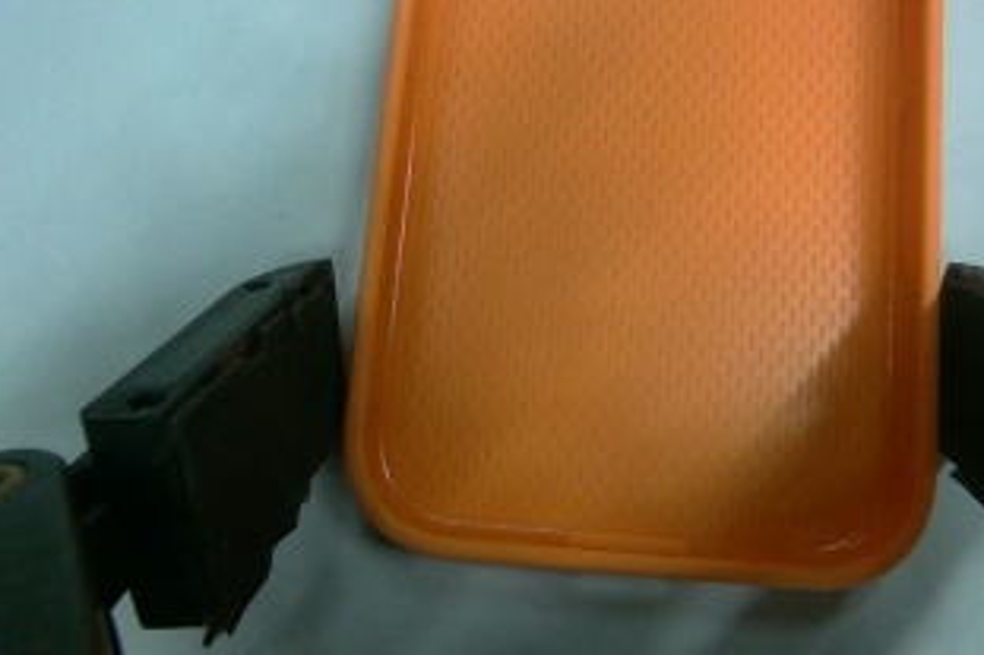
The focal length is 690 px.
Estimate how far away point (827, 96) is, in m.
0.091
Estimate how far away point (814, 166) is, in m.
0.090
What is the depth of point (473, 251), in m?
0.090
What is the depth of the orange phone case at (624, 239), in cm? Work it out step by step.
Real size ≈ 7.1 cm
Opposite edges: (368, 235), (938, 244)
Size in pixels = √((938 - 368)² + (244 - 235)²) = 570 px
Depth = focal length · real size / size in pixels = 690 · 7.1 / 570 = 8.6 cm
